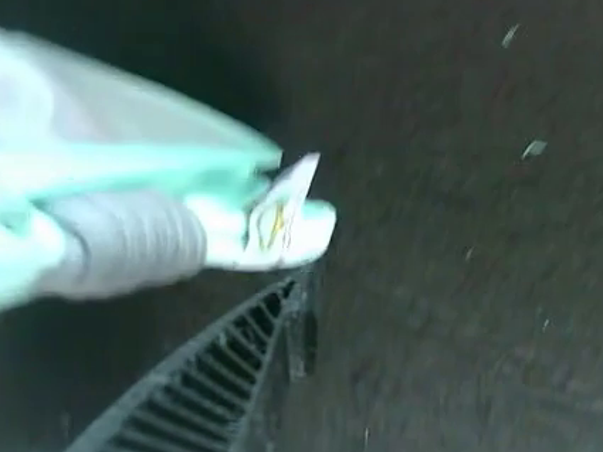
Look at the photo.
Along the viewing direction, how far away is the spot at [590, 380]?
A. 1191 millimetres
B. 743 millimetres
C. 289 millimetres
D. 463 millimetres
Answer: C
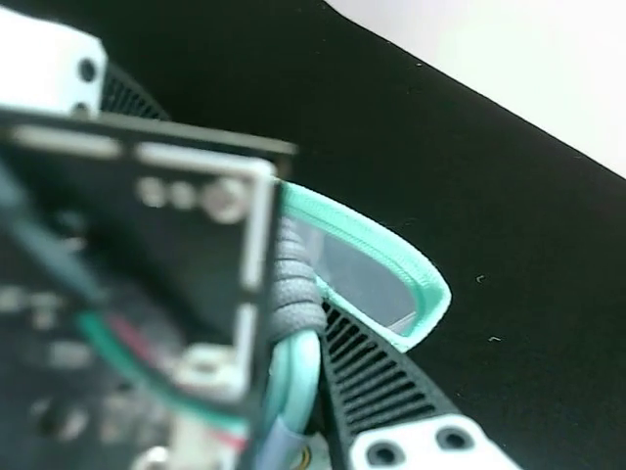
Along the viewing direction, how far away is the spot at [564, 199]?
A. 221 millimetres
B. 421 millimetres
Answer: B
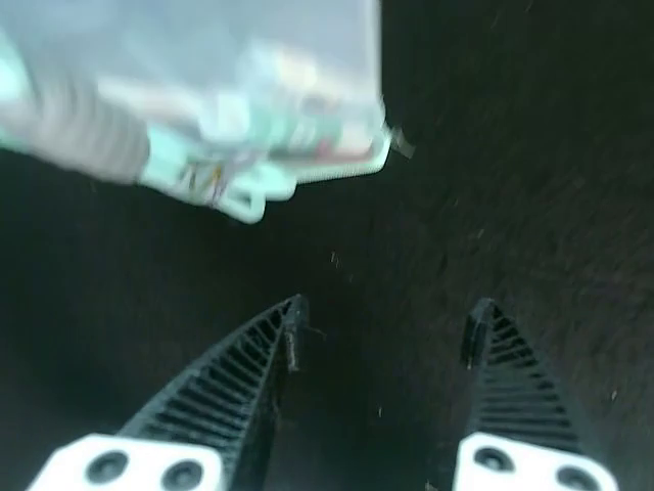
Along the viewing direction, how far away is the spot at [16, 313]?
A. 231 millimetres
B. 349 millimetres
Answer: B
